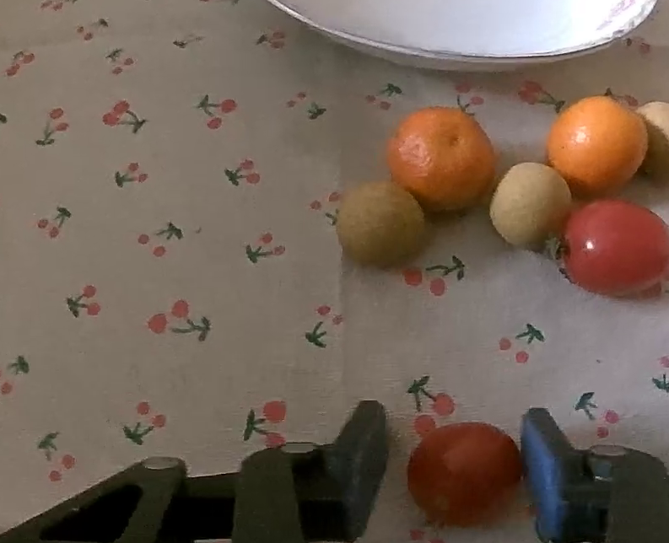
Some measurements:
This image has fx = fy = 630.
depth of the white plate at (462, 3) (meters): 0.25
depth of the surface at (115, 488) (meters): 0.09
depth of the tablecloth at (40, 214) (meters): 0.21
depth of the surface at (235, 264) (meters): 0.20
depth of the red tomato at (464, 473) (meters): 0.14
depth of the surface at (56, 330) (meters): 0.19
